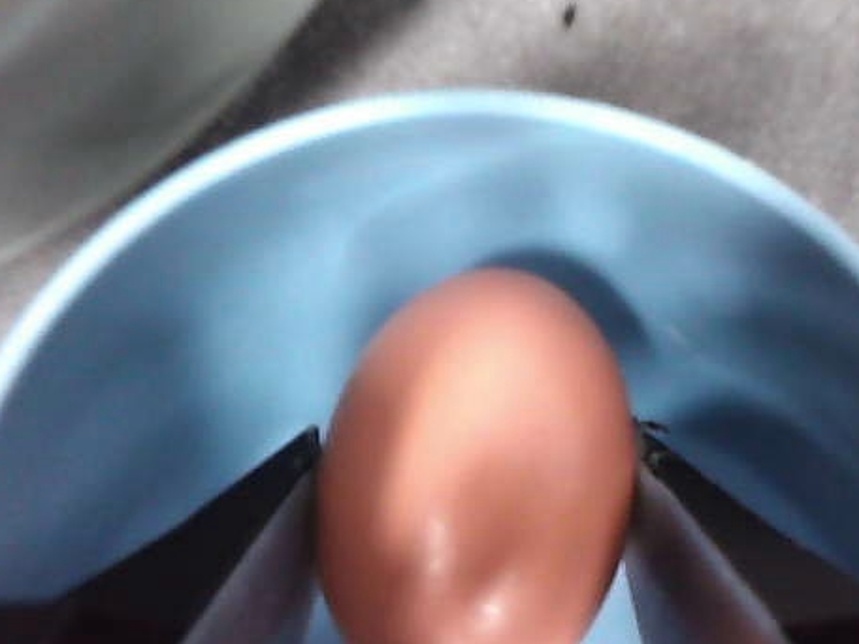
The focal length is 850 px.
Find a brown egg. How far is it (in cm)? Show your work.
Position in the image: (479, 471)
Edge pixels: (318, 482), (631, 494)
Apparent size = √((631 - 318)² + (494 - 482)²) = 313 px
Real size ≈ 4.1 cm
Distance from the camera = focal length × real size / apparent size = 850 × 4.1 / 313 = 11.1 cm
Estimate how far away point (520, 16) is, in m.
0.152
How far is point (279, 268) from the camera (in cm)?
11.5
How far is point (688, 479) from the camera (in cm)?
11.1
